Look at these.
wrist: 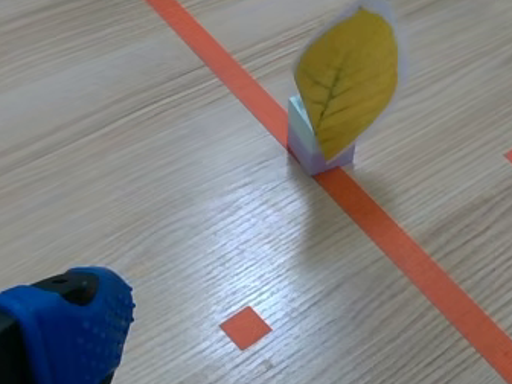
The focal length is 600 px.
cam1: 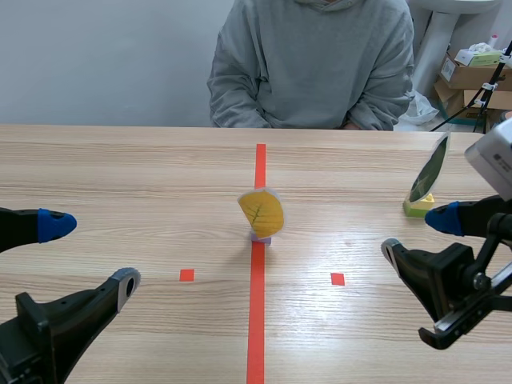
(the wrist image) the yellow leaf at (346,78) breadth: 65 mm
